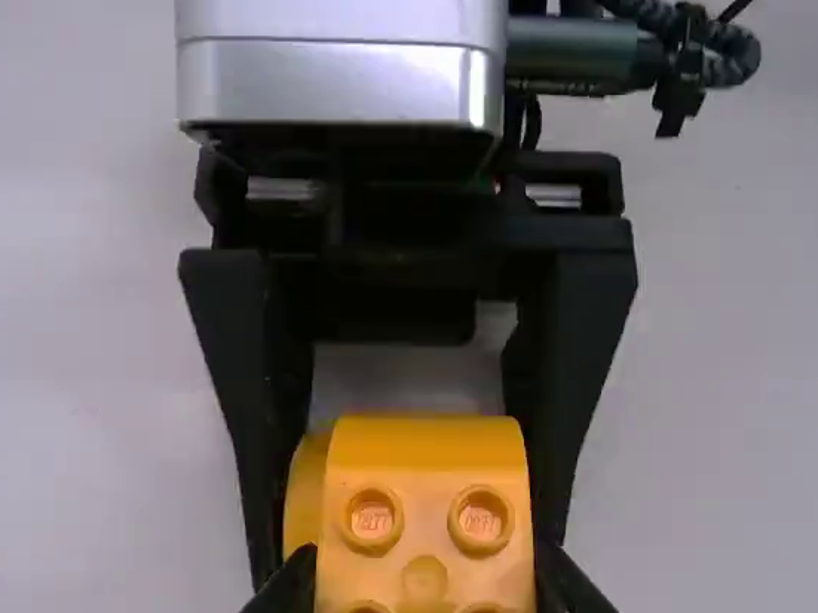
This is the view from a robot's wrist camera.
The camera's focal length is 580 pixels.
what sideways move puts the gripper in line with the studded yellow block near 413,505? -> 0.2 cm left
